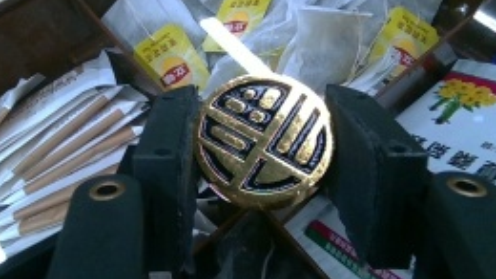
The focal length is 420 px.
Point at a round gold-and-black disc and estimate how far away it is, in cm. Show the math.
Location: (266, 140)
Edges: (197, 141), (332, 141)
Span in pixels = 332 - 197 = 135 px
Real span ~ 2.7 cm
Distance from the camera = focal length * real span / span in pixels = 420 * 2.7 / 135 = 8.4 cm
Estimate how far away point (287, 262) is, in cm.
11.1
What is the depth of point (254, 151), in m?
0.081
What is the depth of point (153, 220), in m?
0.070
